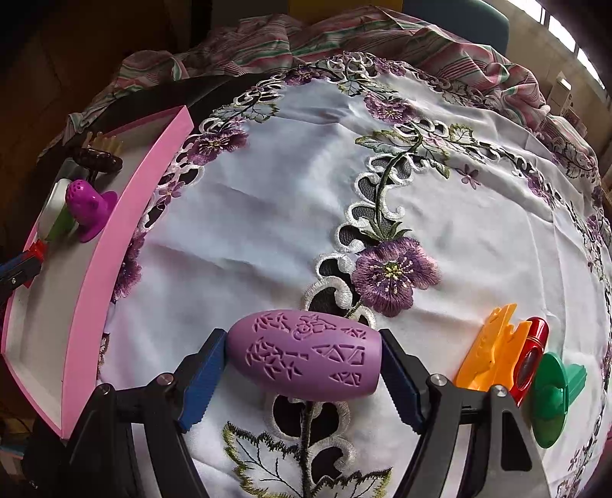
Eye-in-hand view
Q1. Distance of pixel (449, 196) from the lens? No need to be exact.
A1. Estimated at 16 cm.

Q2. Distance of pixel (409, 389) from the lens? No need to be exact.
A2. Estimated at 7 cm.

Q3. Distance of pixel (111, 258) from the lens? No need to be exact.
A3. Estimated at 12 cm.

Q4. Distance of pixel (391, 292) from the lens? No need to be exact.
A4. Estimated at 13 cm.

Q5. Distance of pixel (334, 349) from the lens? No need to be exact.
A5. Estimated at 9 cm.

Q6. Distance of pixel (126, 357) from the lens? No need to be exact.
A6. Estimated at 11 cm.

